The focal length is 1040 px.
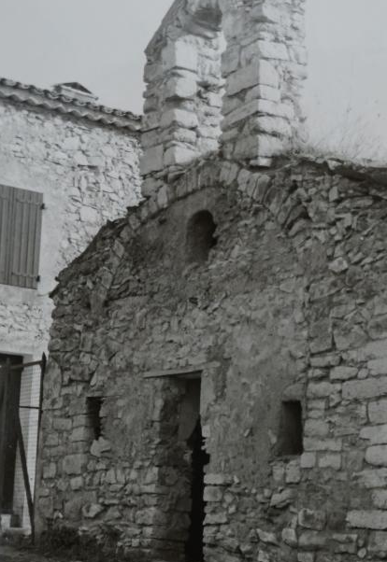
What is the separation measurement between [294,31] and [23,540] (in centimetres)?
584

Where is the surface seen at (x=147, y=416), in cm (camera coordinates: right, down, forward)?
(-41, 122, 932)

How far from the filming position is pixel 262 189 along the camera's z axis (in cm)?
838

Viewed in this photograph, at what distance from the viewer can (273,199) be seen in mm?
8238

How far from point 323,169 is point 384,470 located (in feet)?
7.51

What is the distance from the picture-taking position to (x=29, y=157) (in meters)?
13.3

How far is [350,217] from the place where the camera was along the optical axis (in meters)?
7.45

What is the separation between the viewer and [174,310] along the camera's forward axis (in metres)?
9.25

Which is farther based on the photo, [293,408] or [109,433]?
[109,433]

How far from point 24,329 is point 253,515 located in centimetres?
672

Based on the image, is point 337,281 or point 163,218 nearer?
point 337,281

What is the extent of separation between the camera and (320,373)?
24.6 ft

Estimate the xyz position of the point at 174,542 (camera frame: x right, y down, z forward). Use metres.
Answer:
(-0.17, 2.30, 9.10)

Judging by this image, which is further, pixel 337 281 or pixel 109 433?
pixel 109 433

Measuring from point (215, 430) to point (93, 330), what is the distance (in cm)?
234

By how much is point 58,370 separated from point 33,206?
3.25 metres

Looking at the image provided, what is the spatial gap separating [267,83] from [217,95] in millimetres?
1416

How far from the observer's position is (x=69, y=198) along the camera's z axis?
45.0 feet

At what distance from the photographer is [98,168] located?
1383cm

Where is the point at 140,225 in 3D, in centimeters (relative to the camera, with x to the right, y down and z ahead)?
(-50, -53, 997)

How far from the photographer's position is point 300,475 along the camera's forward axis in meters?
7.47
